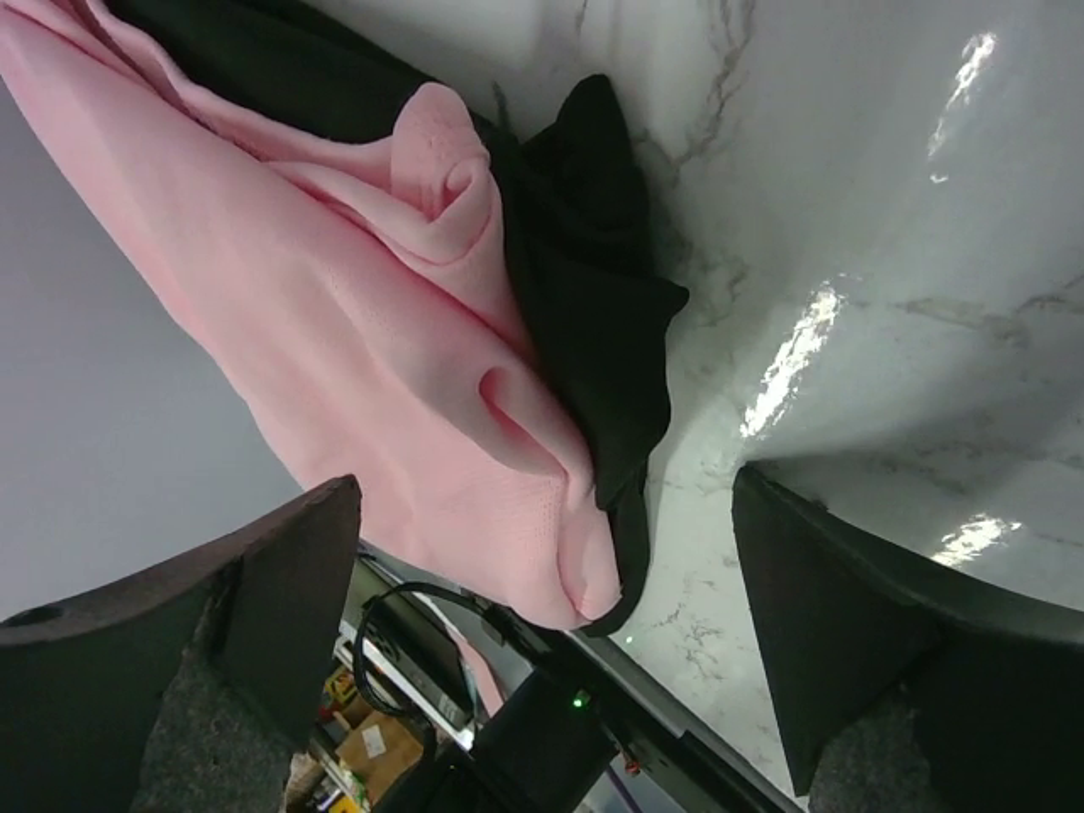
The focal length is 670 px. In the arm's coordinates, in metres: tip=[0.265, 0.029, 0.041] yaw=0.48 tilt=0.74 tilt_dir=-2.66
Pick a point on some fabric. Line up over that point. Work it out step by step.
Fabric: pixel (332, 271)
Where the gripper would land: (547, 489)
Gap right in the image: about -0.044 m
Gap up in the image: about 0.046 m
Image right, in the arm's axes = (cos(yaw), sin(yaw)) = (cos(0.48), sin(0.48)) = (0.887, 0.462)
Image up, in the arm's axes = (-sin(yaw), cos(yaw)) = (-0.462, 0.887)
Move = gap right * image right + gap up * image up = -0.044 * (0.887, 0.462) + 0.046 * (-0.462, 0.887) = (-0.060, 0.020) m
Target = tip + move = (0.265, 0.029) + (-0.060, 0.020) = (0.205, 0.049) m
Distance to move = sqrt((-0.060)^2 + 0.020^2) = 0.063 m
Already lined up (within 0.02 m)? 0.063 >= 0.02, so no
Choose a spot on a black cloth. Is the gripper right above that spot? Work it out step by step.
Black cloth: pixel (593, 300)
Where the gripper would land: (547, 489)
Gap right in the image: about 0.004 m
Gap up in the image: about 0.053 m
Image right, in the arm's axes = (cos(yaw), sin(yaw)) = (cos(0.48), sin(0.48)) = (0.887, 0.462)
Image up, in the arm's axes = (-sin(yaw), cos(yaw)) = (-0.462, 0.887)
Move = gap right * image right + gap up * image up = 0.004 * (0.887, 0.462) + 0.053 * (-0.462, 0.887) = (-0.021, 0.049) m
Target = tip + move = (0.265, 0.029) + (-0.021, 0.049) = (0.244, 0.078) m
Distance to move = sqrt((-0.021)^2 + 0.049^2) = 0.053 m
Lined up (within 0.02 m)? 0.053 >= 0.02, so no
